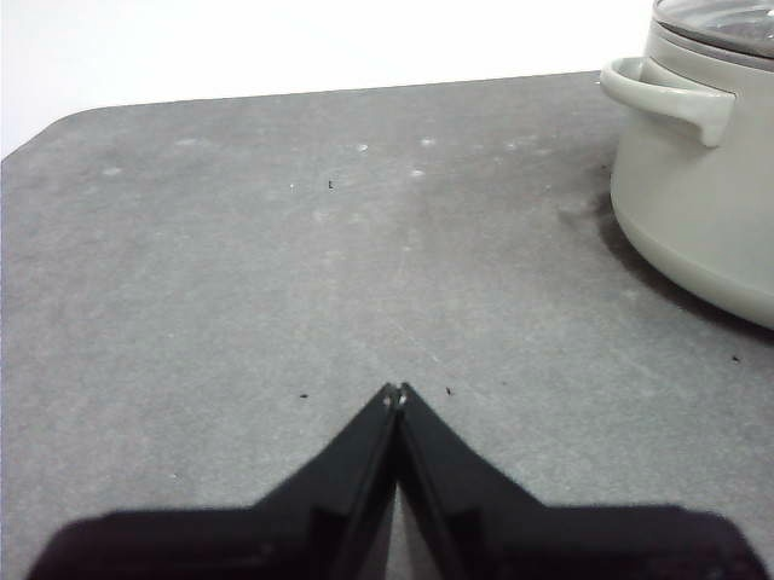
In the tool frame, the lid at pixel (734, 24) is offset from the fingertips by 216 millimetres to the right, 109 millimetres up and 273 millimetres forward.
